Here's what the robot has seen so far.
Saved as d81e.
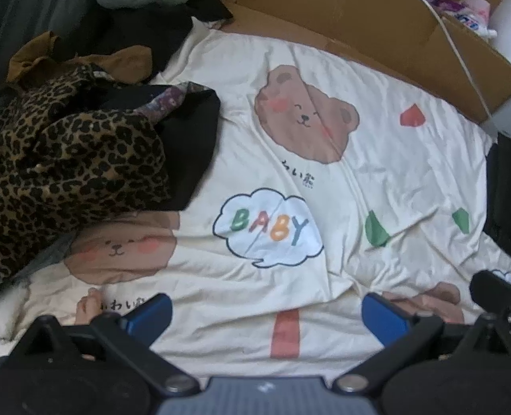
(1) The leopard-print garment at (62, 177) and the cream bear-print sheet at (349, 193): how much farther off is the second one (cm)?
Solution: 12.8 cm
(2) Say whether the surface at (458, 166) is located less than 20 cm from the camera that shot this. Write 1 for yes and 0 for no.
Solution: 0
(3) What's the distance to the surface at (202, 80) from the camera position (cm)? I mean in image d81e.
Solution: 55.7 cm
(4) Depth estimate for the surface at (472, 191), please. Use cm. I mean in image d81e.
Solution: 49.4 cm
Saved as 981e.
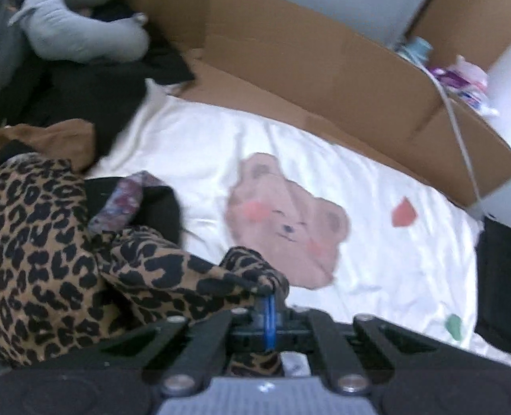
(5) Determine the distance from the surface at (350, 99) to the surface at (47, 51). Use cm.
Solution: 58.1 cm
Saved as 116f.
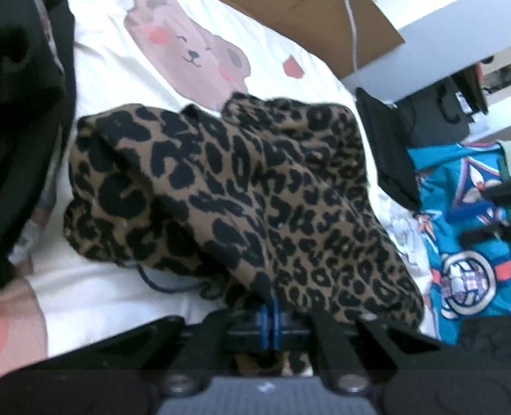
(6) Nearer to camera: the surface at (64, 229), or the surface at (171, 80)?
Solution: The surface at (64, 229)
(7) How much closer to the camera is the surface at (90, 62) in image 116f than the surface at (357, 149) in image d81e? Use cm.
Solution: 29.7 cm
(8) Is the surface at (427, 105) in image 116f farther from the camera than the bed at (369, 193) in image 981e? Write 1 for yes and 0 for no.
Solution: 1
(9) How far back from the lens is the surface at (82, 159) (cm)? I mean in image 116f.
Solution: 12.4 cm
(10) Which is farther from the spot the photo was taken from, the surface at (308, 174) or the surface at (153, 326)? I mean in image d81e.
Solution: The surface at (308, 174)
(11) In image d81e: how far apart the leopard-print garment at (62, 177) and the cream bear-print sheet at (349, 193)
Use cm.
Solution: 46.5 cm
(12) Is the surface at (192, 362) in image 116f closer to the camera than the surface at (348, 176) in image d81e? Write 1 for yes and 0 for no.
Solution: 1
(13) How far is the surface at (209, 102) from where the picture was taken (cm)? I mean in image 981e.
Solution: 57.1 cm
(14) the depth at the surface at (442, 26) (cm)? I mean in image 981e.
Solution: 53.8 cm
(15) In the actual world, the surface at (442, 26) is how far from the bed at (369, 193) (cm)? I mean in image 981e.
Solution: 52.5 cm
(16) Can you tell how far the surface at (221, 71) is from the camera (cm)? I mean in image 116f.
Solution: 35.1 cm
